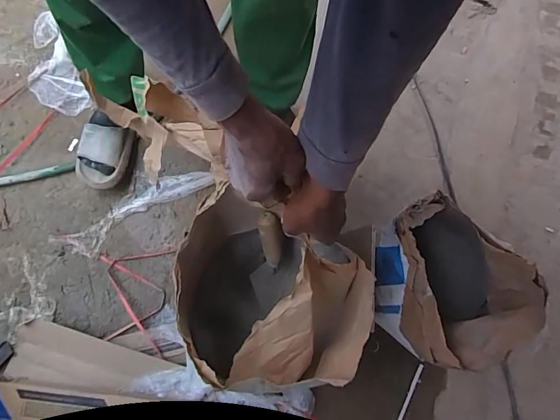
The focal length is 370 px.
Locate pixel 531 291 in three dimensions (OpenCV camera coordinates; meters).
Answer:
(0.423, 0.138, 0.649)

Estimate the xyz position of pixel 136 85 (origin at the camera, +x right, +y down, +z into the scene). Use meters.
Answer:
(-0.233, -0.201, 0.594)

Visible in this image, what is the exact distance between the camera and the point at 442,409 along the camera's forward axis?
0.89 meters

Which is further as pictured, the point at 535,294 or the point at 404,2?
the point at 535,294

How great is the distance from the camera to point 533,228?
103.3 centimetres

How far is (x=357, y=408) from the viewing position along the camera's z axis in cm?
93.0

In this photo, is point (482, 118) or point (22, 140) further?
point (482, 118)

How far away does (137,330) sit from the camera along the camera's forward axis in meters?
0.86

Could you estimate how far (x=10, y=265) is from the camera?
0.86m

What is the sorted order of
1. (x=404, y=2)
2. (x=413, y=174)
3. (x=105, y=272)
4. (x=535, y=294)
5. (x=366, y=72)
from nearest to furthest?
(x=404, y=2) → (x=366, y=72) → (x=535, y=294) → (x=105, y=272) → (x=413, y=174)

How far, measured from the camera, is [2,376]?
2.626 feet

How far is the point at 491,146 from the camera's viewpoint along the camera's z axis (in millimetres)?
1061

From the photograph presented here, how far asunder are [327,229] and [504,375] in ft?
2.44

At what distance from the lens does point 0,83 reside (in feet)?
3.19

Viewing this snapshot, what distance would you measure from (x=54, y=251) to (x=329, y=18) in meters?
0.86

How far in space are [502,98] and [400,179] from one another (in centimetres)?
40.5

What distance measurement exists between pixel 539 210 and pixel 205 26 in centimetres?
109.2

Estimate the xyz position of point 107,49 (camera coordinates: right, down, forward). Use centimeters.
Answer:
(-36.1, -33.4, 76.2)

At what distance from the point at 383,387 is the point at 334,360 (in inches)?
15.35

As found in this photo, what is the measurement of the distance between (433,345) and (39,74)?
3.771ft

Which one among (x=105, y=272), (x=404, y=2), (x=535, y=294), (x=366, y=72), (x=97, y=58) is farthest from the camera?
(x=105, y=272)

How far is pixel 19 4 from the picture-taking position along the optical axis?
104.3 cm
